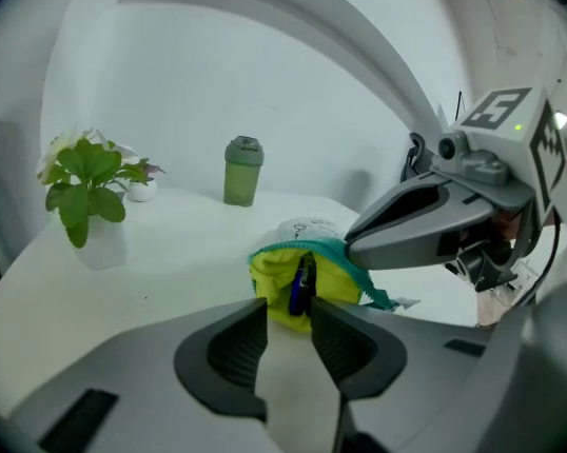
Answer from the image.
Find the real distance, not the image one, between the spot at x=239, y=339 and the blue pen seen at x=300, y=288.
=> Approximately 6.3 cm.
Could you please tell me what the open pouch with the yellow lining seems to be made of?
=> Fabric
Tell me how far into the scene the blue pen seen at x=300, y=288 sits, measured from the camera.
=> It's 12.5 cm away.
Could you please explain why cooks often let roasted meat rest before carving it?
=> Resting helps the meat keep more of its juices when it is cut.
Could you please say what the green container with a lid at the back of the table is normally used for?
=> Holding a drink
Roughly how far is the spot at x=192, y=178 from the spot at x=182, y=139 in the actual scene?
=> It's about 12.5 cm.
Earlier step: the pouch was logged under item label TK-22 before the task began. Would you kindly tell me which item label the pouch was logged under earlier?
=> TK-22
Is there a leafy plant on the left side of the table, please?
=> Yes, there is
